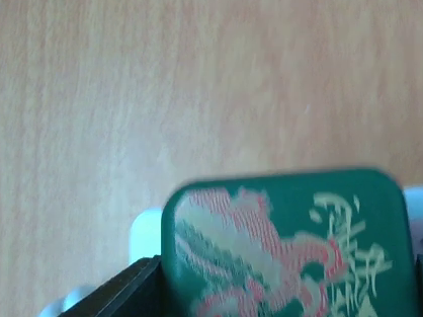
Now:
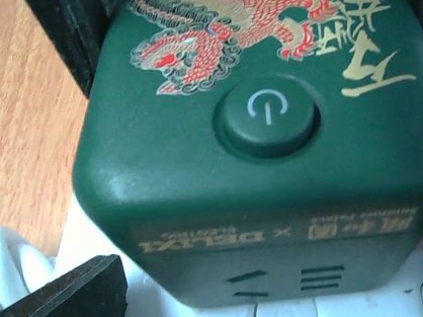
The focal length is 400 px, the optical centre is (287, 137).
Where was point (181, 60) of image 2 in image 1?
moved
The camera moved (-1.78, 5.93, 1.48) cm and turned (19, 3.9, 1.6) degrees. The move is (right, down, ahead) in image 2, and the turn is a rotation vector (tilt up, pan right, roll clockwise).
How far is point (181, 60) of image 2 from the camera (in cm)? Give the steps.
In image 1: it moved, so can't triangulate
Estimated depth: about 6.2 cm
